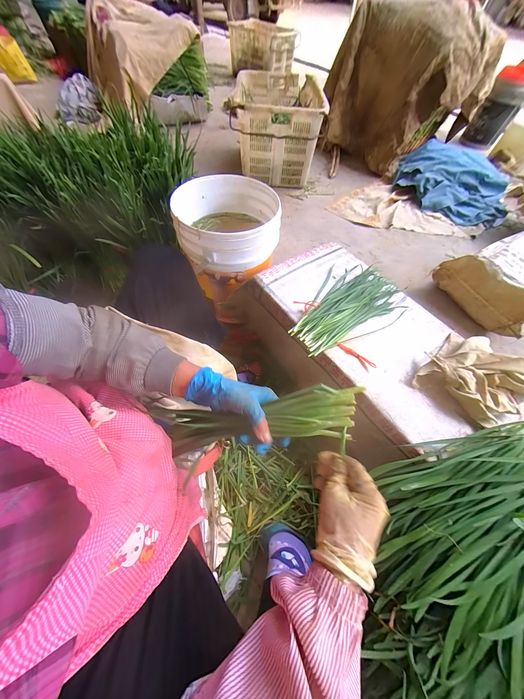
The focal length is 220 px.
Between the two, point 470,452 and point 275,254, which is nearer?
point 470,452

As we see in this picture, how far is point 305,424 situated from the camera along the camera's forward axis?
0.291m

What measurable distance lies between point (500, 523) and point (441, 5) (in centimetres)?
223.5

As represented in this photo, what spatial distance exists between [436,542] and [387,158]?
1980 millimetres

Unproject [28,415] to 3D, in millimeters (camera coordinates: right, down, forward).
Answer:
(-179, 51, 170)

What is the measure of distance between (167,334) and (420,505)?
529 millimetres

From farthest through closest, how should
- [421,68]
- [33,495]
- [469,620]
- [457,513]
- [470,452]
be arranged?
[421,68]
[470,452]
[457,513]
[469,620]
[33,495]

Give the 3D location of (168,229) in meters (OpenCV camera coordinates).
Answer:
(-0.316, -0.407, 0.749)

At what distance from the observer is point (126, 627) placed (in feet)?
0.850

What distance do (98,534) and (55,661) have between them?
70 millimetres

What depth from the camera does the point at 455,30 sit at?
3.741 ft

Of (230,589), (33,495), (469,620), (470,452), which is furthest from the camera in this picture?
(230,589)

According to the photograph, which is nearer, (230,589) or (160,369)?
(160,369)

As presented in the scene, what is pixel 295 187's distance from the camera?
138.3 centimetres

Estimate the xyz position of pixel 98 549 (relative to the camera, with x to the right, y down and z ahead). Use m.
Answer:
(-0.138, 0.169, 0.187)

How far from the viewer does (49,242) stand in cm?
69.1

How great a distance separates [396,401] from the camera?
468 mm

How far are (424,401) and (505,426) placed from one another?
12.1 centimetres

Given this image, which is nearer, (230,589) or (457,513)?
(457,513)

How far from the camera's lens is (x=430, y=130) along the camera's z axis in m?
1.682

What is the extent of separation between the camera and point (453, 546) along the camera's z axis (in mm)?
325

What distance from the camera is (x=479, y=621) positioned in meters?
0.268

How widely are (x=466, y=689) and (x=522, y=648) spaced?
0.078 m
